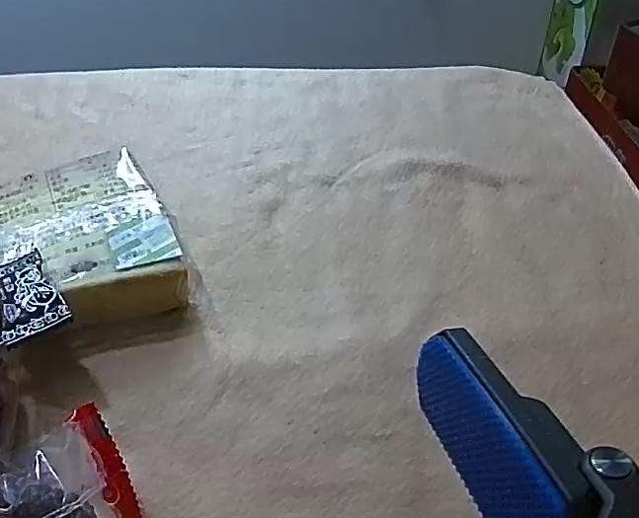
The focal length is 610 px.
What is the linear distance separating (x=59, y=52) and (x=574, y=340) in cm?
79.5

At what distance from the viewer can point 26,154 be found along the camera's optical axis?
1.115 ft

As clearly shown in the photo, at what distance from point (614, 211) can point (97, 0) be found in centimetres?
71.4

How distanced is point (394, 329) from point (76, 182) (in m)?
0.164

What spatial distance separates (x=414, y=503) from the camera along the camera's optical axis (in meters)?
0.221

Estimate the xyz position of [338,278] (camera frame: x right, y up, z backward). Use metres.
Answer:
(0.009, -0.010, -0.299)

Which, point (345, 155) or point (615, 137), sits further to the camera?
point (615, 137)

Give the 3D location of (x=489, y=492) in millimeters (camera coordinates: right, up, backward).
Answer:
(28, -37, -89)

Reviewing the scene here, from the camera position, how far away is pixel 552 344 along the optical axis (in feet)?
0.918

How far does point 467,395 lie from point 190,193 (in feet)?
0.852

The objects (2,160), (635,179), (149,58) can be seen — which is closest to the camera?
(2,160)

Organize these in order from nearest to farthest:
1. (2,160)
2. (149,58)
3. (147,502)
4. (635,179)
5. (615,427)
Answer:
(147,502) < (615,427) < (2,160) < (635,179) < (149,58)

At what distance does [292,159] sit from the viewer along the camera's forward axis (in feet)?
1.186

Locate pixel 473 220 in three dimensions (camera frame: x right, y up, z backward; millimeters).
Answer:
(88, 19, -338)

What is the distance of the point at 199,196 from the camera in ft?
1.086

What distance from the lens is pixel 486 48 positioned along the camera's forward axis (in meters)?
0.920

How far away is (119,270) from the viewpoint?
0.250m

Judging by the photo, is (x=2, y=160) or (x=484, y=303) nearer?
(x=484, y=303)

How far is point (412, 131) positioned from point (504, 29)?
0.623m

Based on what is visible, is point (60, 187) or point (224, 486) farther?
point (60, 187)

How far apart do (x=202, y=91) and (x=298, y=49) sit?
49.1 cm

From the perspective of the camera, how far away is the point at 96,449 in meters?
0.195

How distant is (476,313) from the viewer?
291 mm
